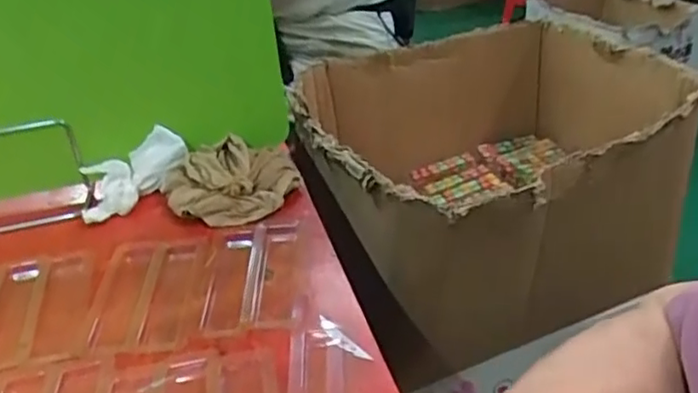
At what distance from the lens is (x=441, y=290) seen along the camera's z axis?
80.6 centimetres

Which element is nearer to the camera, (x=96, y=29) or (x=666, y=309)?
(x=666, y=309)

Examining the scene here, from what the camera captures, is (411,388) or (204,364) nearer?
(204,364)

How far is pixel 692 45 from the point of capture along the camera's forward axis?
2.142 meters

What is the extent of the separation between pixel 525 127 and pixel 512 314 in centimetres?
50.8

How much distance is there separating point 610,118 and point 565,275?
1.645 feet

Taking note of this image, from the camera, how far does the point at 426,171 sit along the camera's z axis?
1122 millimetres

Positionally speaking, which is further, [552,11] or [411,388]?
[552,11]

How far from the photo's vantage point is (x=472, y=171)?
3.718 feet

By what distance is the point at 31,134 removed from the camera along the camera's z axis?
2.129ft

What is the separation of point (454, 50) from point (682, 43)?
143.9cm

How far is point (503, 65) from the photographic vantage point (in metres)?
1.086

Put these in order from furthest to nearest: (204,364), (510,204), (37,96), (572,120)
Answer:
(572,120)
(37,96)
(510,204)
(204,364)

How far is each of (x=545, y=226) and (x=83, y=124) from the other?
0.653 metres

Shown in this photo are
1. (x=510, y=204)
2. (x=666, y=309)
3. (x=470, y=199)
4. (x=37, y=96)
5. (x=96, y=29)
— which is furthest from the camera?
(x=470, y=199)

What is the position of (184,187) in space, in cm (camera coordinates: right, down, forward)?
(-16.2, -0.8, 63.2)

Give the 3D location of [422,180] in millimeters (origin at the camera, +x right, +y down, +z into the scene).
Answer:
(128, -28, 1121)

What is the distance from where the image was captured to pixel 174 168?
2.147 feet

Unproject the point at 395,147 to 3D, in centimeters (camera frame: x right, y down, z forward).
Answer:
(9.3, -9.7, 129.4)

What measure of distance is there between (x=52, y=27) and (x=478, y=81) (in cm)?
67.1

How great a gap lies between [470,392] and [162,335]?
59.2 centimetres

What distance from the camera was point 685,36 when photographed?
2125 mm

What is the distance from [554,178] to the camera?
0.721 metres
